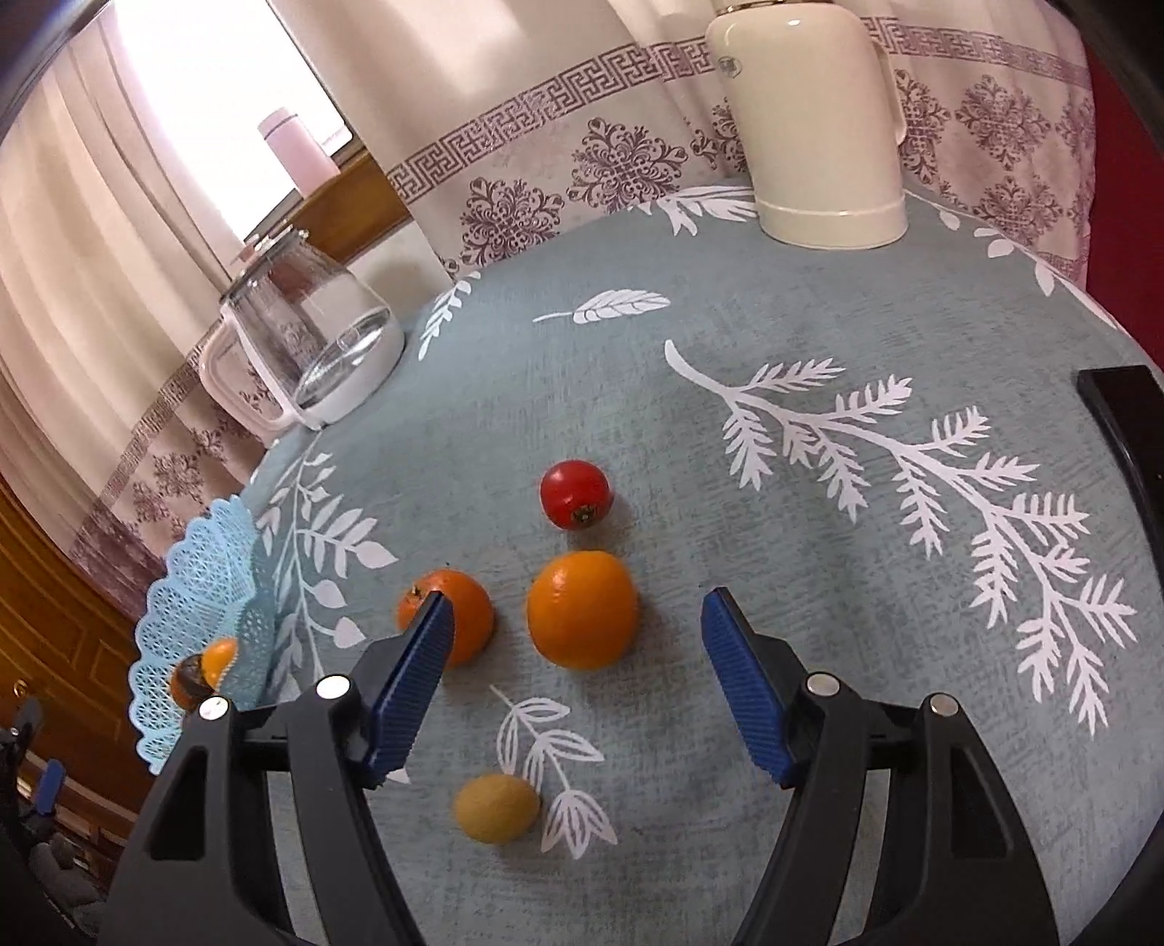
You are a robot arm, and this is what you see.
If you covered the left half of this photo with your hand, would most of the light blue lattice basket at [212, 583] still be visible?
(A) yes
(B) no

(B) no

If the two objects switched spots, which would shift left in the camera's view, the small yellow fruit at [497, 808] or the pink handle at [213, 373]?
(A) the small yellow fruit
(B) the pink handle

(A) the small yellow fruit

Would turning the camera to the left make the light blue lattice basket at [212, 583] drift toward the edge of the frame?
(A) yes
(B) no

(B) no

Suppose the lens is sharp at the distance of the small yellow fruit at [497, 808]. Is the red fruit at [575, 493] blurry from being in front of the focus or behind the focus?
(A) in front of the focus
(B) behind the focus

(B) behind the focus

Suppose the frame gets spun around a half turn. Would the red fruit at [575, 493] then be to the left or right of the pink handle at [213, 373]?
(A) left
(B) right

(A) left

